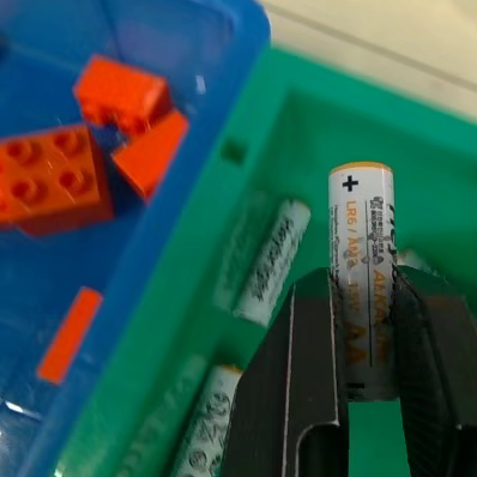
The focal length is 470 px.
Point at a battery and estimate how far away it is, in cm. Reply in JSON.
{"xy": [362, 278], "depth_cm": 8.8}
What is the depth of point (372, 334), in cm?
8.5
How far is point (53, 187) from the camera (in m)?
0.169
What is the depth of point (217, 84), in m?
0.131
